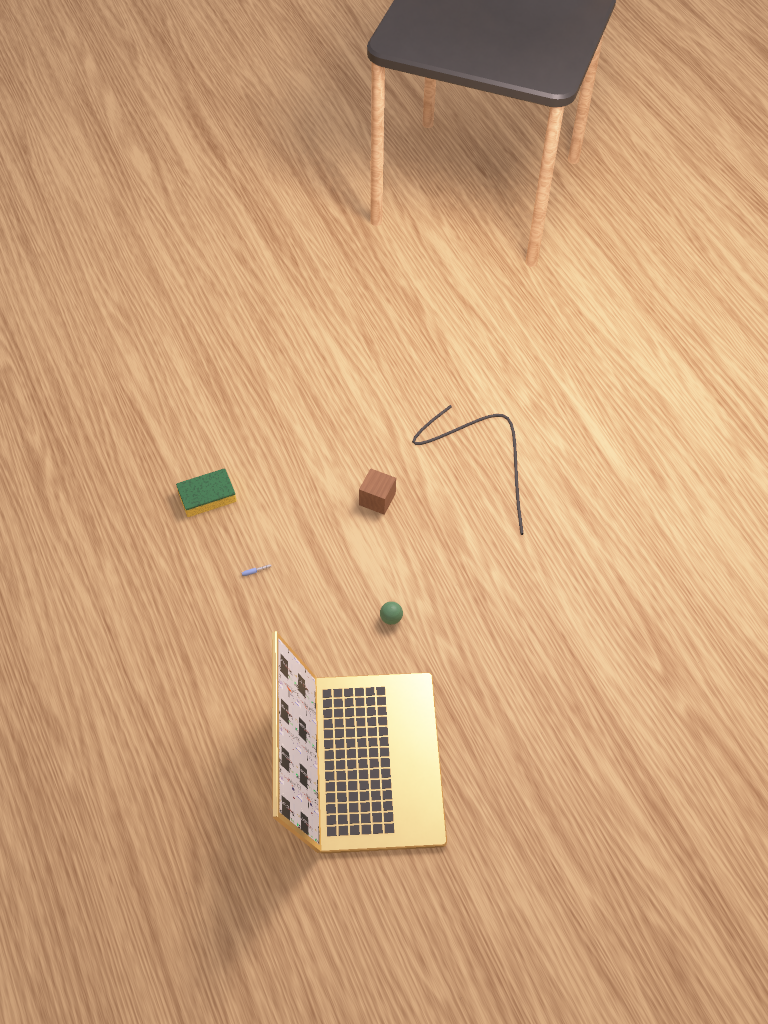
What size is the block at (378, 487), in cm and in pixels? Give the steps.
Real span ≈ 7.6 cm
Edge pixels: (370, 509), (384, 473)
Span in pixels = √((384 - 370)² + (509 - 473)²) = 39 px
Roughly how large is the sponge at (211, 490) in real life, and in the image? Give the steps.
Real span ≈ 10.2 cm
Edge pixels: (181, 501), (231, 484)
Span in pixels = √((231 - 181)² + (501 - 484)²) = 53 px
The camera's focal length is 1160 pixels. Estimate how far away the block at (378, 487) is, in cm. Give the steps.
Distance from the camera = focal length · real span / span in pixels = 1160 · 7.6 / 39 = 226.1 cm
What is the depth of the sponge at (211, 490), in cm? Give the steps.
Distance from the camera = focal length · real span / span in pixels = 1160 · 10.2 / 53 = 223.2 cm
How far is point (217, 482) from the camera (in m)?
2.264
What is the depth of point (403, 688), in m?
2.048
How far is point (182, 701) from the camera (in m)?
2.040
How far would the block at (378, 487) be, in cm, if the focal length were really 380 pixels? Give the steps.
Distance from the camera = focal length · real span / span in pixels = 380 · 7.6 / 39 = 74.1 cm
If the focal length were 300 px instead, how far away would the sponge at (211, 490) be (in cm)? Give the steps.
Distance from the camera = focal length · real span / span in pixels = 300 · 10.2 / 53 = 57.7 cm
